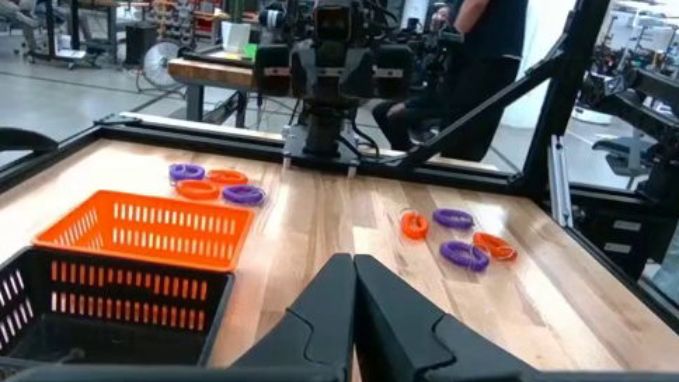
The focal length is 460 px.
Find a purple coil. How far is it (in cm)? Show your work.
Location: (247, 195)
Endpoints: (223, 195), (264, 195)
Apparent size = 264 - 223 = 41 px
Physical size ≈ 5.4 cm
Depth = focal length × physical size / apparent size = 460 × 5.4 / 41 = 60.6 cm
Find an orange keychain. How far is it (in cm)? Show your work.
Location: (199, 190)
Endpoints: (176, 189), (219, 189)
Apparent size = 219 - 176 = 43 px
Physical size ≈ 5.6 cm
Depth = focal length × physical size / apparent size = 460 × 5.6 / 43 = 59.9 cm
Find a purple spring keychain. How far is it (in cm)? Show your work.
Location: (462, 253)
Endpoints: (440, 246), (488, 263)
Apparent size = √((488 - 440)² + (263 - 246)²) = 51 px
Physical size ≈ 5.7 cm
Depth = focal length × physical size / apparent size = 460 × 5.7 / 51 = 51.4 cm
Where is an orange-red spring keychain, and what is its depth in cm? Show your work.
Location: (493, 245)
Endpoints: (473, 236), (515, 257)
Apparent size = √((515 - 473)² + (257 - 236)²) = 47 px
Physical size ≈ 5.5 cm
Depth = focal length × physical size / apparent size = 460 × 5.5 / 47 = 53.8 cm
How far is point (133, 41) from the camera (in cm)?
338.9
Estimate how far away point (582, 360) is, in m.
0.394
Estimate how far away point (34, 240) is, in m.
0.337
